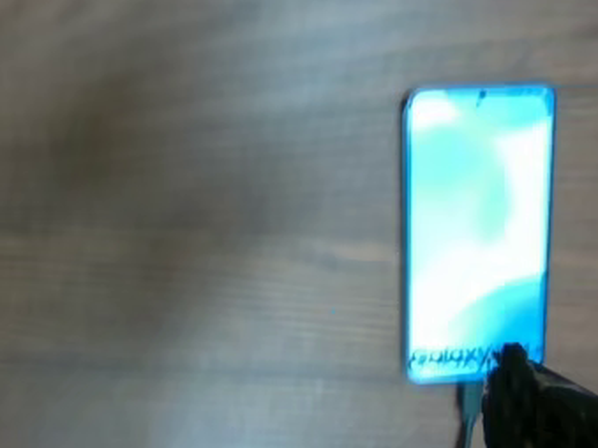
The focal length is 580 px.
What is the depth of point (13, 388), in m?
0.32
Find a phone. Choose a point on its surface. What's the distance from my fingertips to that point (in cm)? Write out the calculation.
Where the fingertips would meet: at (218, 384), depth ≈ 9.5 cm
Phone: at (478, 127), depth ≈ 28.7 cm
Ahead = object depth − fingertip depth = 28.7 − 9.5 = 19.2 cm
Right of the fingertips ≈ 12.9 cm
Down from the fingertips ≈ -6.1 cm
Total distance = √(ahead² + right² + down²) = √(19.2² + 12.9² + (-6.1)²) = 23.9 cm
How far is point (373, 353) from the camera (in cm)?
31.7
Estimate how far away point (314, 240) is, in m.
0.30
